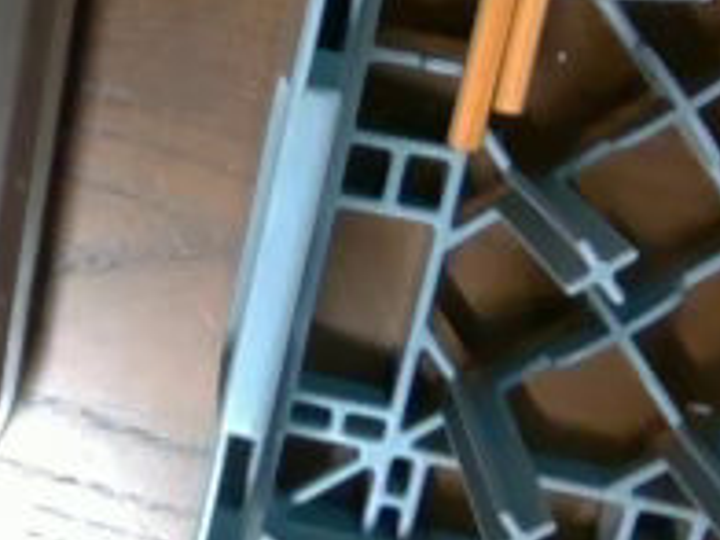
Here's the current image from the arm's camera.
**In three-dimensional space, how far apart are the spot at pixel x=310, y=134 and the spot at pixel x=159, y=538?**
Estimated: 168 mm.

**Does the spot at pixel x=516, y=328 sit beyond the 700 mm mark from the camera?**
No.

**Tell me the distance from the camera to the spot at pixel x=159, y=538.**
Depth: 336 mm.

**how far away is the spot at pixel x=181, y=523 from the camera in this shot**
I'd say 336 mm.

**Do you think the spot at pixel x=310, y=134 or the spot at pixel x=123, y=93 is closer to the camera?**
That would be the spot at pixel x=310, y=134.

